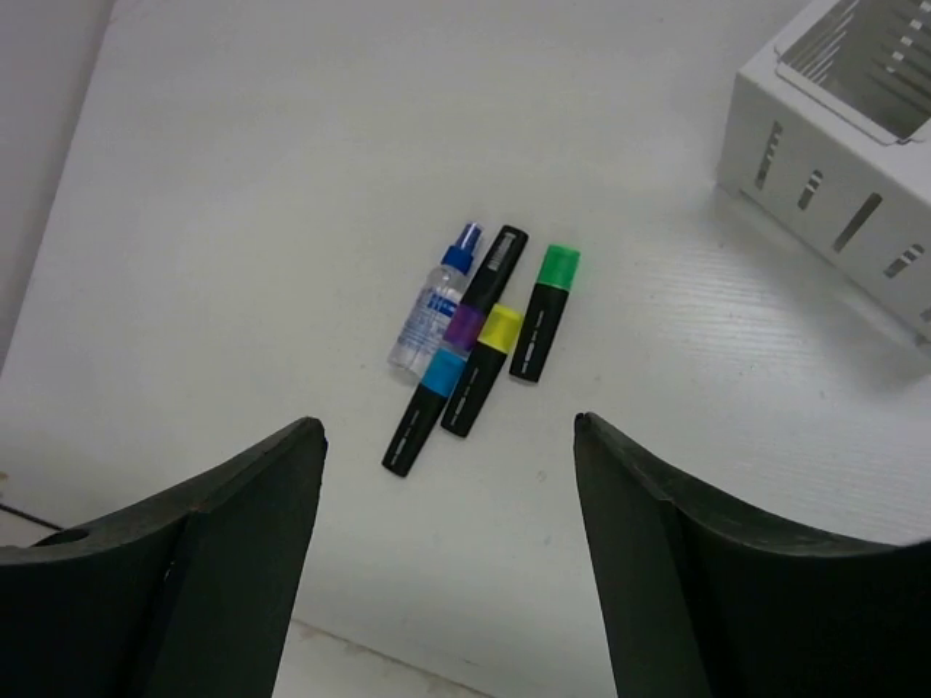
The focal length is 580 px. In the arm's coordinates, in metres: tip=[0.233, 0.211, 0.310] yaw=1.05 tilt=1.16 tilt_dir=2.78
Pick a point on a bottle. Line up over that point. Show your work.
Bottle: pixel (441, 294)
Going straight down, the gripper lands at: (601, 473)
Offset right in the image ~ -0.111 m
Offset up in the image ~ 0.141 m
Image right, in the arm's axes = (cos(yaw), sin(yaw)) = (cos(1.05), sin(1.05)) = (0.498, 0.867)
Image up, in the arm's axes = (-sin(yaw), cos(yaw)) = (-0.867, 0.498)
Move = offset right * image right + offset up * image up = -0.111 * (0.498, 0.867) + 0.141 * (-0.867, 0.498) = (-0.178, -0.026) m
Target = tip + move = (0.233, 0.211) + (-0.178, -0.026) = (0.055, 0.185) m
Distance to move = sqrt((-0.178)**2 + (-0.026)**2) = 0.180 m
Lined up to begin with (within 0.02 m)? 0.180 >= 0.02, so no
